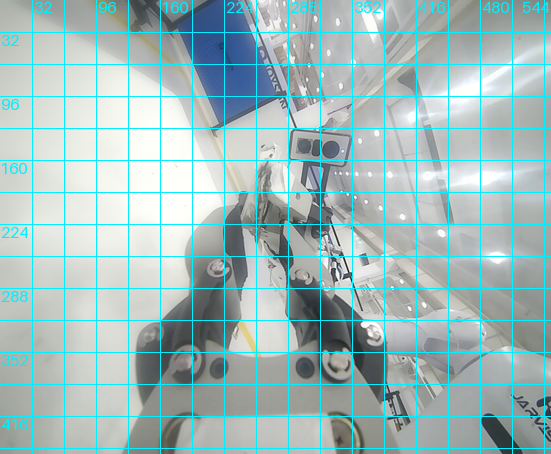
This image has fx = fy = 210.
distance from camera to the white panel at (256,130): 9.5 ft
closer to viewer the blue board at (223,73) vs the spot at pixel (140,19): the spot at pixel (140,19)
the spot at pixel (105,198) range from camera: 0.9 ft
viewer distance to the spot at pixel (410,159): 14.0 ft
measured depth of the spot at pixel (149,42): 6.3 ft
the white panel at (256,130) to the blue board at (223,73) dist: 2.7 ft
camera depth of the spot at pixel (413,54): 9.9 ft
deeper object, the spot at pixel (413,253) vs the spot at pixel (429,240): the spot at pixel (413,253)
